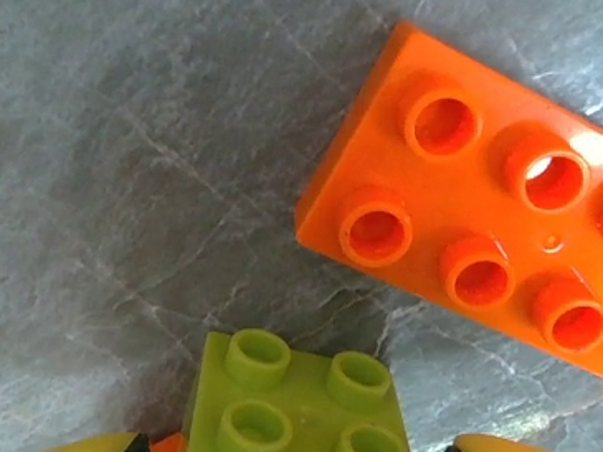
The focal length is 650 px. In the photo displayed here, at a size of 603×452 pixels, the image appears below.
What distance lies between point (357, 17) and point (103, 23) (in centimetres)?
3.3

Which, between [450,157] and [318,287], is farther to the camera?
[318,287]

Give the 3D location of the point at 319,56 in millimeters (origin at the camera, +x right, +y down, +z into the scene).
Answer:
(2, -23, 87)

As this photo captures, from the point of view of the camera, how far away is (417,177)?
8.4 centimetres

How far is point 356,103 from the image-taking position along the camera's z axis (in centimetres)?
8.8

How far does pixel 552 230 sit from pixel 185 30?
55 mm

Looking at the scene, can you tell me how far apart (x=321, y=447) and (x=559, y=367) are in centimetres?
4.8

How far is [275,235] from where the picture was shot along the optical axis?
98 millimetres

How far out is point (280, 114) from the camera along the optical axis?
90 mm

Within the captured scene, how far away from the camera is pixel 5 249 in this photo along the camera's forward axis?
0.098 metres

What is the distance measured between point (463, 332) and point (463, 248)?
0.085 ft

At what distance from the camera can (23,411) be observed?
0.112 metres

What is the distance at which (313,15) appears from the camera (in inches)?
3.31

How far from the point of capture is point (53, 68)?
3.38 inches

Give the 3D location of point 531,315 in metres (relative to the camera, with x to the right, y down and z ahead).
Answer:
(0.033, 0.013, 0.093)

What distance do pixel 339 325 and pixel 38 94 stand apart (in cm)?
5.7

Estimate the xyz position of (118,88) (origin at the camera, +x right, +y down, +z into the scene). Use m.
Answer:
(-0.025, -0.019, 0.087)

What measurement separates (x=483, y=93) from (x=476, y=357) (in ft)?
0.161

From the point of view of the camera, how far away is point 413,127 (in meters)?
0.077

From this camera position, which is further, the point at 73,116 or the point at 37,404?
the point at 37,404

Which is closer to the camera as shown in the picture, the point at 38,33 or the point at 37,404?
the point at 38,33
